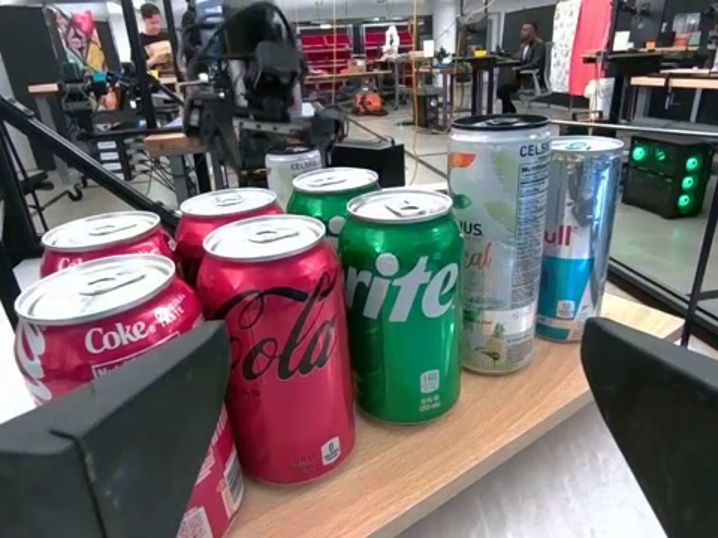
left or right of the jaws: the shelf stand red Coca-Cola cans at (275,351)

Aligning the TCP with the shelf stand red Coca-Cola cans at (275,351) requires a shift to the left.

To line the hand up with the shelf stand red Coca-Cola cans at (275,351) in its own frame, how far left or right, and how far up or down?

The sideways and vertical offset from the gripper's axis to the shelf stand red Coca-Cola cans at (275,351) is 4.8 centimeters left and 5.2 centimeters down.

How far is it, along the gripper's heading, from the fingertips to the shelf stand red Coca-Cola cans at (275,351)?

Depth-wise, along the approach, the shelf stand red Coca-Cola cans at (275,351) lies in front of the fingers by 8.9 centimeters.

